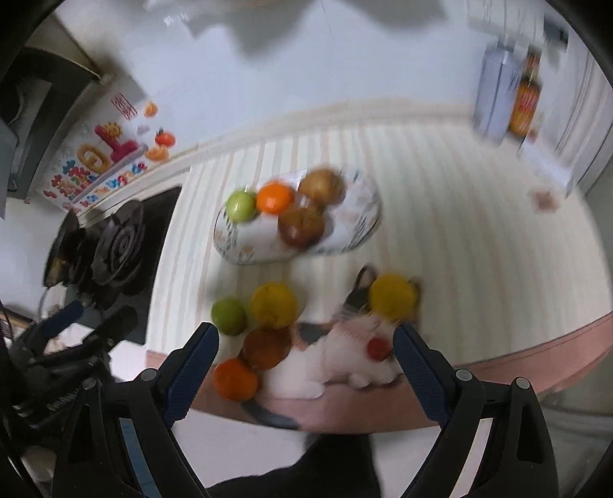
- the cat-print mat at pixel (345, 356) distance from lens: 29 cm
- pixel (350, 426) z-depth: 25 cm
- distance camera to pixel (448, 322): 26 cm
- distance camera to pixel (157, 328): 38 cm
- farther of pixel (236, 203) and pixel (401, 453): pixel (401, 453)
- pixel (290, 161) camera depth: 44 cm
